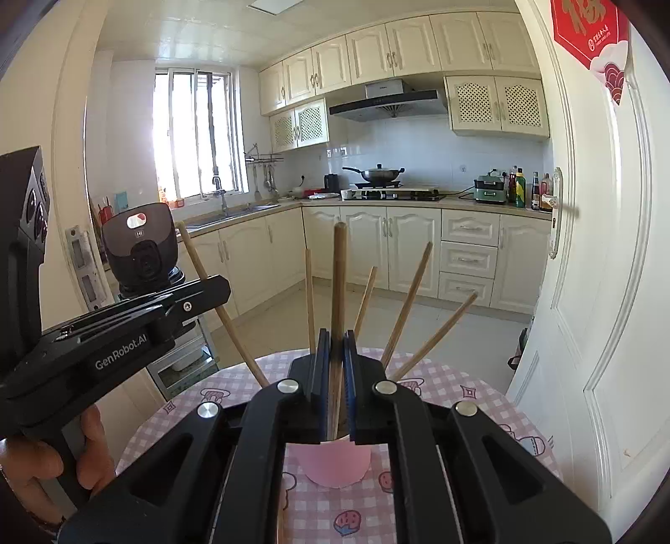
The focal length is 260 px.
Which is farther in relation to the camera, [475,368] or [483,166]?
[483,166]

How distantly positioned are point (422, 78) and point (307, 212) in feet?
4.834

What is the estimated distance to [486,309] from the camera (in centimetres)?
158.8

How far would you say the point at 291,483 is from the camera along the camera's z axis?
0.693 feet

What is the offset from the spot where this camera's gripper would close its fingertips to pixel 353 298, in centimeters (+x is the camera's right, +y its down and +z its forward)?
(15.5, 17.6, 194.5)

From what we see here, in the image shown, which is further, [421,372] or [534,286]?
[534,286]

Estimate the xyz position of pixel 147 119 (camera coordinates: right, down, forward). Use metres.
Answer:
(-1.466, -1.203, 1.370)

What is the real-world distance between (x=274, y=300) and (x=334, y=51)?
2221 millimetres

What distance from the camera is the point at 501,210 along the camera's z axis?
52.04 inches

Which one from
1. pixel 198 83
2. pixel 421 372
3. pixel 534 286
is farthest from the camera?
pixel 198 83

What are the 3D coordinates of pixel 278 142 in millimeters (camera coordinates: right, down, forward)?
(-578, -1362, 2419)

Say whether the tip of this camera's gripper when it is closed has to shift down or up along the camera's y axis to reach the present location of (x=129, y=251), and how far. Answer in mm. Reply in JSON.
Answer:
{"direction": "up", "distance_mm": 103}

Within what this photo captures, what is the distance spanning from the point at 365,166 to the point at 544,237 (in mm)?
1661

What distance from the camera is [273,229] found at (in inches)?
77.52

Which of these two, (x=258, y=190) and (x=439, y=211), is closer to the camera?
(x=439, y=211)

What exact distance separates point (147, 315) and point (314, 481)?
0.822 ft

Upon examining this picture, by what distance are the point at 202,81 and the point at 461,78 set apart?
88.46 inches

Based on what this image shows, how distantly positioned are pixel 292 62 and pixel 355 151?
112.3 cm

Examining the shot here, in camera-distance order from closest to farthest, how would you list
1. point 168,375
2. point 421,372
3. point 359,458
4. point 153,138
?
point 359,458 < point 421,372 < point 168,375 < point 153,138

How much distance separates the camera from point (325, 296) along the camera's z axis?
7.107ft

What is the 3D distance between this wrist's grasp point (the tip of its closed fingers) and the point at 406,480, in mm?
89

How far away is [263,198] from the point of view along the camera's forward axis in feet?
8.178

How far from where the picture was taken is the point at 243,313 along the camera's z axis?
6.003 feet

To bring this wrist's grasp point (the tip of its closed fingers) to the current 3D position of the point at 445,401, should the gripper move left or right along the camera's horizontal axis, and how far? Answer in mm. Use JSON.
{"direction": "right", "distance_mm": 152}

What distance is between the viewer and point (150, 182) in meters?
1.538

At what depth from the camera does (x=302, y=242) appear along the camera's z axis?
2270 millimetres

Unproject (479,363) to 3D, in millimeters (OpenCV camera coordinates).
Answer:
(811, 503, 1212)
